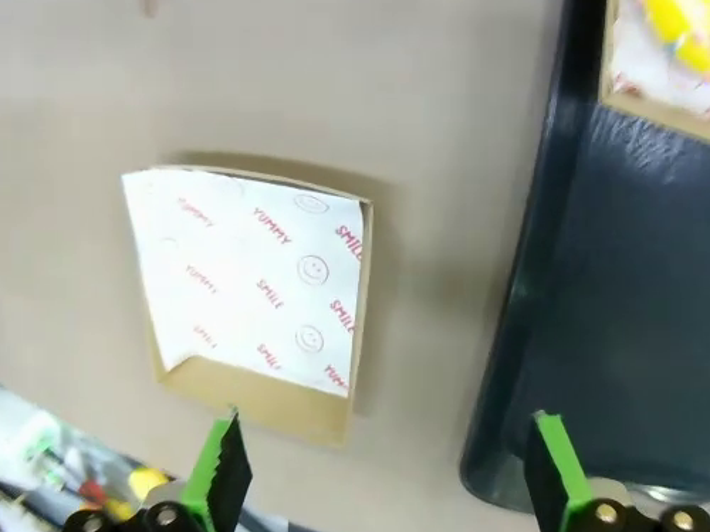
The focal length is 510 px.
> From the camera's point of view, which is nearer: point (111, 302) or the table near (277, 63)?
the table near (277, 63)
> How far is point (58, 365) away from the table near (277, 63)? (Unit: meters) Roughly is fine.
0.32 m
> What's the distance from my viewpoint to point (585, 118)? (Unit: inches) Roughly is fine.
8 in
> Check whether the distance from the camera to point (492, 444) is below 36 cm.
yes
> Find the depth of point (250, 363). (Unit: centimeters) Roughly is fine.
32 cm
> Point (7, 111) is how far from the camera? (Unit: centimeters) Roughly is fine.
32 cm
